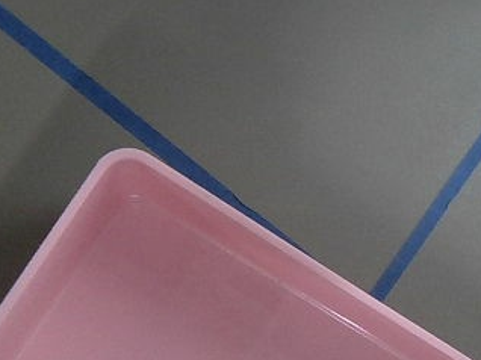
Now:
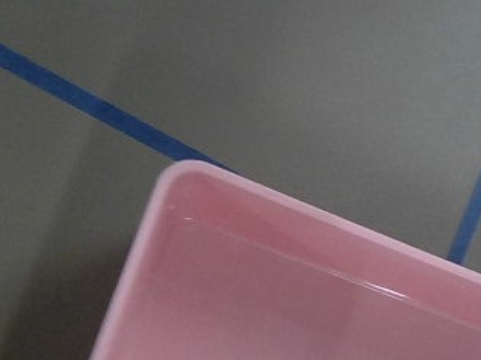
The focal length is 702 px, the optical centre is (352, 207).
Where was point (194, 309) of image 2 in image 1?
[127, 282]
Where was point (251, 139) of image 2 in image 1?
[215, 134]
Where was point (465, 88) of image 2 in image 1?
[431, 124]
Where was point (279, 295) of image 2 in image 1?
[210, 285]
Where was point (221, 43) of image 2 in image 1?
[205, 37]
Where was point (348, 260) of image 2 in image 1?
[276, 267]
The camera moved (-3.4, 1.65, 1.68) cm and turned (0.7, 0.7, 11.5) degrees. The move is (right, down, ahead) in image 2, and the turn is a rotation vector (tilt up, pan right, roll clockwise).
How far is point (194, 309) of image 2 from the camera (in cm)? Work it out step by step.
Match in image 1: (127, 282)
Lens distortion: small
Corrected for the turn = (127, 282) rotated by (-0.7, -0.7, -11.5) degrees = (138, 335)
Parallax in x = 138 - 194 = -56 px
Pixels from centre = 138 - 352 = -214 px
Depth = (focal length × move right - pixels from centre × move ahead) / parallax = (702 × (-3.4) - (-214) × 1.68) / (-56) = (-2386.8 - (-359.52)) / (-56) = -2027.28 / (-56) = 36.2 cm
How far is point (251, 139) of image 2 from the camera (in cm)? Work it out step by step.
Match in image 1: (215, 134)
Lens distortion: small
Corrected for the turn = (215, 134) rotated by (-0.7, -0.7, -11.5) degrees = (195, 172)
Parallax in x = 195 - 251 = -56 px
Pixels from centre = 195 - 352 = -157 px
Depth = (focal length × move right - pixels from centre × move ahead) / parallax = (702 × (-3.4) - (-157) × 1.68) / (-56) = (-2386.8 - (-263.76)) / (-56) = -2123.04 / (-56) = 37.9 cm
